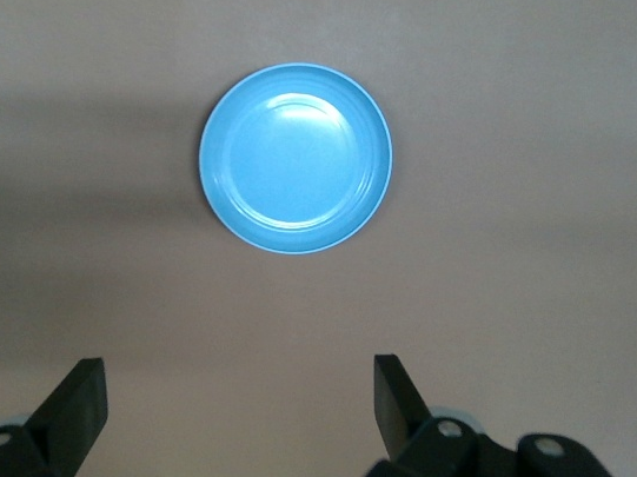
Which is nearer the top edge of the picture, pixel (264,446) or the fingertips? the fingertips
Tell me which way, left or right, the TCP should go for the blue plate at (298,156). right
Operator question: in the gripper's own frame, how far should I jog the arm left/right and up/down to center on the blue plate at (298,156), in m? right: 0.043, up: 0.065
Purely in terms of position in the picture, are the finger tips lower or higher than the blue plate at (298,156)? lower
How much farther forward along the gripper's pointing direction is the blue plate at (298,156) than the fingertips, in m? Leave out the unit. 0.326
